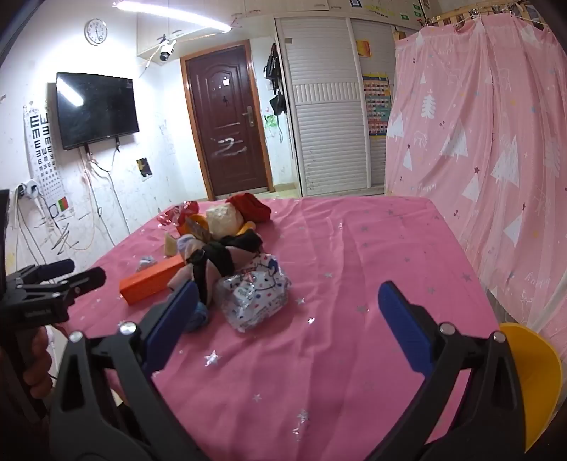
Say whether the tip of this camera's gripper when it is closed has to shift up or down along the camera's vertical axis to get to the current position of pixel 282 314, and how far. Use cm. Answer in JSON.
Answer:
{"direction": "down", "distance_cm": 4.0}

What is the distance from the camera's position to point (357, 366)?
120 millimetres

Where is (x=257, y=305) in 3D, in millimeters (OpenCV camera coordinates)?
(-23, 65, 163)

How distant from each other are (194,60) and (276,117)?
1.36 m

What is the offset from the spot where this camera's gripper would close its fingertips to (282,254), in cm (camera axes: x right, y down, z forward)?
(-0.7, -0.1, 12.8)

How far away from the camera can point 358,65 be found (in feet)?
5.38

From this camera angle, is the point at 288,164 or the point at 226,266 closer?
the point at 226,266

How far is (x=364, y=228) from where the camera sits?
0.28 meters

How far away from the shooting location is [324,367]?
4.85 inches

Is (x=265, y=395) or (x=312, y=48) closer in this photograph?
(x=265, y=395)

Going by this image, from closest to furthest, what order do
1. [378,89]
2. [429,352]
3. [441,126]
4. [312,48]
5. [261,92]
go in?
[429,352] < [441,126] < [312,48] < [378,89] < [261,92]

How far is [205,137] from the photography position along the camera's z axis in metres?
2.49

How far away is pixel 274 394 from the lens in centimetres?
10.8

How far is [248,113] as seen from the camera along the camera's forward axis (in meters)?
2.40

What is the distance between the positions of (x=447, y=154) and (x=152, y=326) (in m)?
1.35

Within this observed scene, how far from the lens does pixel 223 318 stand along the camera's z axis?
0.17 metres

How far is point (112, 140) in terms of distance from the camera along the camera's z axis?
1.24 metres

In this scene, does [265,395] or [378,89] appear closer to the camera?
[265,395]

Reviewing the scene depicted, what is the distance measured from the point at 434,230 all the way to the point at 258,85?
2.60 metres

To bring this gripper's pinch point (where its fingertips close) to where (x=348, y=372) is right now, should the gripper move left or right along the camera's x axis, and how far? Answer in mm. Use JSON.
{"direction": "right", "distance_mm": 40}

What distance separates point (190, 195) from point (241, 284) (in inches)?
115.39

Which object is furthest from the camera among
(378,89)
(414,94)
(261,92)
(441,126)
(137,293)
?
(261,92)

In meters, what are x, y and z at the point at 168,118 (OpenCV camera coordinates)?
(-1.508, -1.333, 2.239)

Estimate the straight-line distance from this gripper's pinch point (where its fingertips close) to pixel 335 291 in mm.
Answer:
78

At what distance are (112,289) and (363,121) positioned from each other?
88.75 inches

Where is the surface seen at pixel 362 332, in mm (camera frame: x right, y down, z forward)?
(57, 82, 145)

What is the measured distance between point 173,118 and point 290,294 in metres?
2.88
